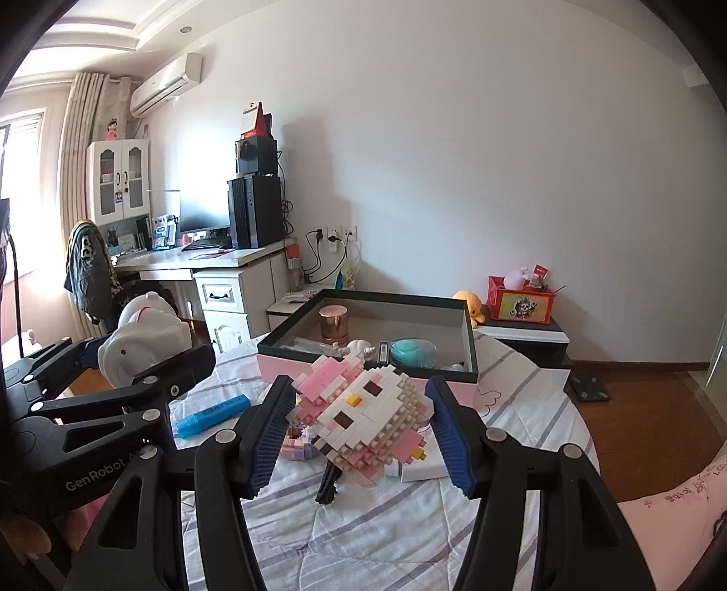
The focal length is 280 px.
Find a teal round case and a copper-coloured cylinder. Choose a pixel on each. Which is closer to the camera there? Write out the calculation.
Teal round case: at (411, 353), depth ≈ 38.1 cm
Copper-coloured cylinder: at (334, 324), depth ≈ 45.2 cm
Comparison: 38.1 < 45.2
Closer: teal round case
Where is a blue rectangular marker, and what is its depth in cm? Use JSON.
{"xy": [211, 415], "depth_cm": 28.5}
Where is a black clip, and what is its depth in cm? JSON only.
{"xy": [330, 487], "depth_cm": 20.8}
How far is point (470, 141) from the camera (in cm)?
117.0
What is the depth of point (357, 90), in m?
1.200
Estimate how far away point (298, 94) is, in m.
1.271
